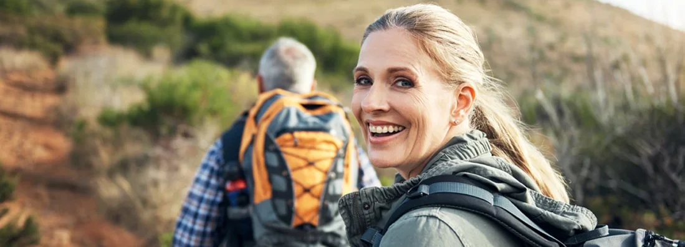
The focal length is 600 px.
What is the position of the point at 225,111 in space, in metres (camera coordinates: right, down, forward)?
(-1.79, -0.19, 9.16)

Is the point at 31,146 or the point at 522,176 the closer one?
the point at 522,176

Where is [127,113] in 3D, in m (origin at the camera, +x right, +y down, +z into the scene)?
(-3.58, -0.17, 9.97)

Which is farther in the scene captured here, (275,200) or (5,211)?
(5,211)

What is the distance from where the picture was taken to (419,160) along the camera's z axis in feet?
5.22

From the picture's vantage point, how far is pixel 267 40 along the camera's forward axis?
19734mm

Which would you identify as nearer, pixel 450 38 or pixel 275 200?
pixel 450 38

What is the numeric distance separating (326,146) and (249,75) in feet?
32.4

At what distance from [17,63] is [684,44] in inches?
578

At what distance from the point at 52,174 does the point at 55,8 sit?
12.9 metres

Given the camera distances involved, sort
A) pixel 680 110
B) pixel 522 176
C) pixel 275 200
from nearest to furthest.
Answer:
pixel 522 176 < pixel 275 200 < pixel 680 110

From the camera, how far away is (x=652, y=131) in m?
6.24

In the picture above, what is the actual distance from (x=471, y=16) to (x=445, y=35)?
33.9 metres

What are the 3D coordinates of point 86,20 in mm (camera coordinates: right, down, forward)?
(-7942, -3187, 18609)

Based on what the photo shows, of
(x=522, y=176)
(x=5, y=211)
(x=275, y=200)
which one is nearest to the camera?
(x=522, y=176)

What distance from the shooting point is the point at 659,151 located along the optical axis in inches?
227

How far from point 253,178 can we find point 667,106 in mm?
5112

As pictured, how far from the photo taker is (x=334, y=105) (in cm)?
322

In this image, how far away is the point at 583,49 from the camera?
27562mm

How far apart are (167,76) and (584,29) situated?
6.82m

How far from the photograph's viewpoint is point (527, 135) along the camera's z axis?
2.34m

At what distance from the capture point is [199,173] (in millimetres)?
3184

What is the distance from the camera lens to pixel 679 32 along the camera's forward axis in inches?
260
